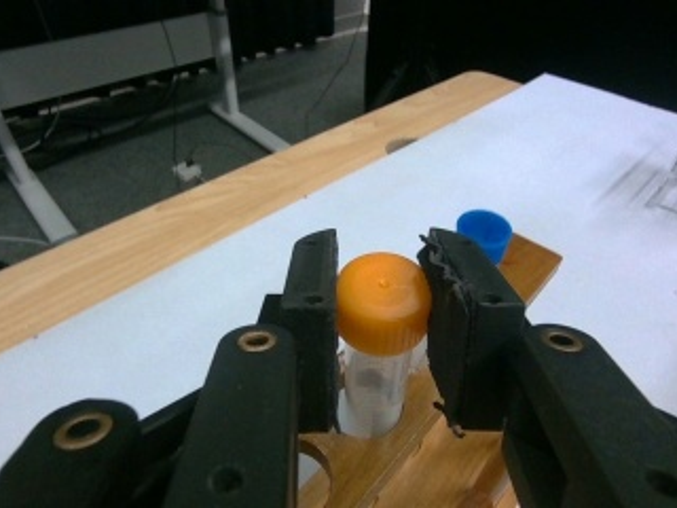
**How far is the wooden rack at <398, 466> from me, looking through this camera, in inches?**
4.9 in

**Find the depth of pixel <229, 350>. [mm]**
69 mm

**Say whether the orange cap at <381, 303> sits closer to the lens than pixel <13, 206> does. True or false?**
true

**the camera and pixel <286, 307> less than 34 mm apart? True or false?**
false

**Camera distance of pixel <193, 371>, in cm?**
23.9 cm

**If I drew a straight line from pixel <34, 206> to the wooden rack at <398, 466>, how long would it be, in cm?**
148.3 cm

